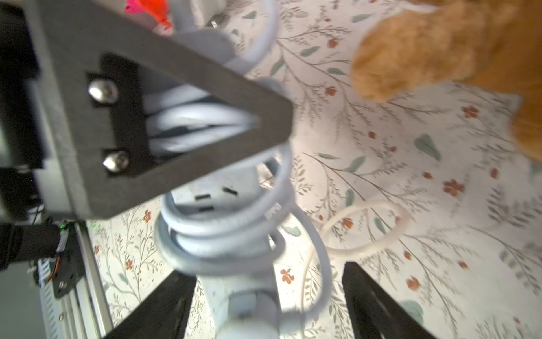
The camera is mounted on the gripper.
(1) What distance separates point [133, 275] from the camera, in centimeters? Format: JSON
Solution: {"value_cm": 31.3}
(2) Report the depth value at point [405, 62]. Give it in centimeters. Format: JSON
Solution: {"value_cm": 14.8}
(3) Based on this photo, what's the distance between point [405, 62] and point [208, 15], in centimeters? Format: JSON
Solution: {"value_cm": 35.7}
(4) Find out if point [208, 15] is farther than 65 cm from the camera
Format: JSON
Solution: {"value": false}
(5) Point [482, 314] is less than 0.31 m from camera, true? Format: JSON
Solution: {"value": true}
